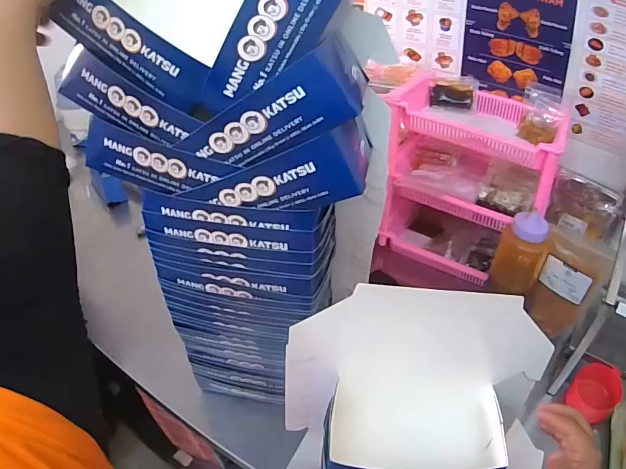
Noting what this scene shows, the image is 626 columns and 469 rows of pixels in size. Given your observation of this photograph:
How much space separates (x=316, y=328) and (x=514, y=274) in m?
0.41

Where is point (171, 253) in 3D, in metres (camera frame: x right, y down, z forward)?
(-0.142, 0.020, 0.439)

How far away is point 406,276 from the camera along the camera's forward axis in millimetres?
887

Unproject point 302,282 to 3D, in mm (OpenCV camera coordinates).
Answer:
(-10, 47, 433)

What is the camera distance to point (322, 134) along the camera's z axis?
1.102ft

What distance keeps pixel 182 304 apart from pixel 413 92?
598mm

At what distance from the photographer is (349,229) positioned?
542 millimetres

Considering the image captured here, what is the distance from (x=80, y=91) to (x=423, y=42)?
70.4cm

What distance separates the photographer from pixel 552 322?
0.75 meters

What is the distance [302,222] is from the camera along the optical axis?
389 mm

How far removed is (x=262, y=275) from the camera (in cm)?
43.2

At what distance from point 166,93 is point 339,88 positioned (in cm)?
13.7

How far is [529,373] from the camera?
0.44 metres

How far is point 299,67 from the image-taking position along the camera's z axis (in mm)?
305

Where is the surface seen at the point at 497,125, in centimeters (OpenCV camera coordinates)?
(34.7, -19.9, 77.0)

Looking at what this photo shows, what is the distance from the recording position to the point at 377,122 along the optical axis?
0.44 m
